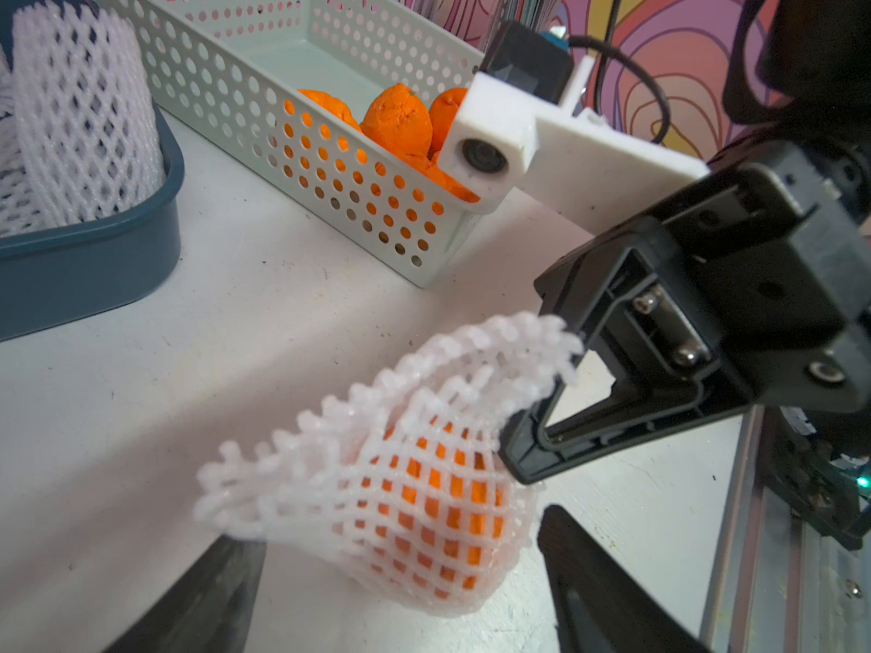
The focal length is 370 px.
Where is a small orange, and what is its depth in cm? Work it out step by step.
Pixel: (398, 125)
Edge pixels: (372, 101), (431, 141)
Size in pixels = √((431 − 372)² + (141 − 101)²) = 71 px
Real size ≈ 5.8 cm
Depth = focal length × real size ÷ size in pixels = 370 × 5.8 ÷ 71 = 30.2 cm
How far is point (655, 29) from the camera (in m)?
0.502
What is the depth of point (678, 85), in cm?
50.9
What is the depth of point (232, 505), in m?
0.082
